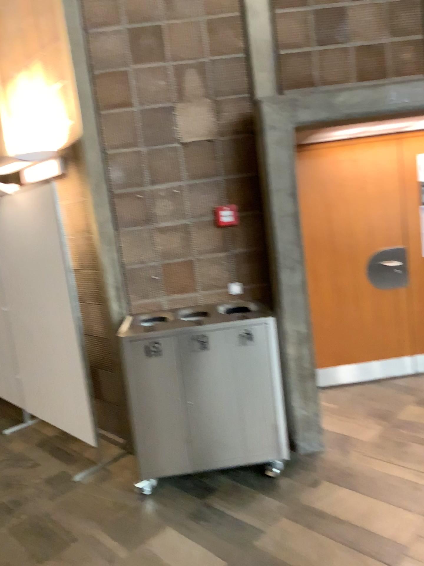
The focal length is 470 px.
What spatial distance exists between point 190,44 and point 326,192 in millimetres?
1639

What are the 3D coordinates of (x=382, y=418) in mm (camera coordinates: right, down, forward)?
(1222, 1007, 3332)

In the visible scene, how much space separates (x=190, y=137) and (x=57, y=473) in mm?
2410

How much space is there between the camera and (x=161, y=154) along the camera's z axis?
10.2 ft

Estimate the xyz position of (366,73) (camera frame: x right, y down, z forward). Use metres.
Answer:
(1.04, -1.37, 3.13)

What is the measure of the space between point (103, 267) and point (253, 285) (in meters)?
1.04

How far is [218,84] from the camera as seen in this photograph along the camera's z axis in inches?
121

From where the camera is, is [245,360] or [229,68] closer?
[245,360]

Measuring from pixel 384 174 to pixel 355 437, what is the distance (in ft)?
7.10

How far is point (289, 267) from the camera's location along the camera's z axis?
2918 mm

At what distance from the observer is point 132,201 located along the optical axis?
314cm

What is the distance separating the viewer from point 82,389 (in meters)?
3.22

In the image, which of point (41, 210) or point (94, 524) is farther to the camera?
point (41, 210)

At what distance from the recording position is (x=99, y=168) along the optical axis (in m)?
3.08

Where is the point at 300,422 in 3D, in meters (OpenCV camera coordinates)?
(0.58, 0.95, 3.05)

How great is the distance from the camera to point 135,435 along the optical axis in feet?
8.97

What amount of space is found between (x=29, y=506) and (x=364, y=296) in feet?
9.81

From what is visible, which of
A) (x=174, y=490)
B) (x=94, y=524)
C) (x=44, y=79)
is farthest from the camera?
(x=44, y=79)

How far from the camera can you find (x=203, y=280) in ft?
10.7

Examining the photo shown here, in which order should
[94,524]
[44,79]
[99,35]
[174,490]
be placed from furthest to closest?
1. [44,79]
2. [99,35]
3. [174,490]
4. [94,524]

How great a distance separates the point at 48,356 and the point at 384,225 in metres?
2.92

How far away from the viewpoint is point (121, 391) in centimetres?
316
